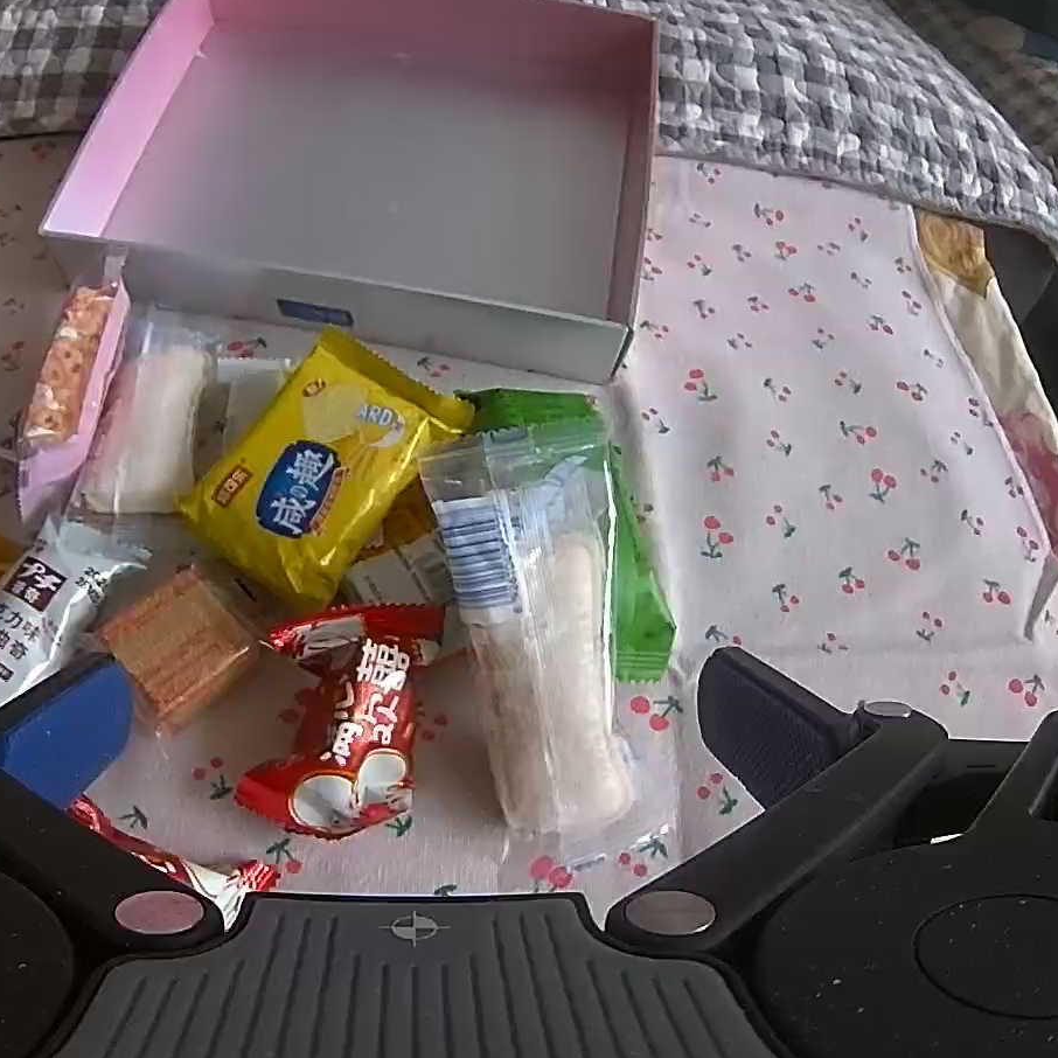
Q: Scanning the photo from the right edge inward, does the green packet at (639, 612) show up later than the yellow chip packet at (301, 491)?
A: no
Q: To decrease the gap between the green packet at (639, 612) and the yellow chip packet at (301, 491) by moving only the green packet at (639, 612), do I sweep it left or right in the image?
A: left
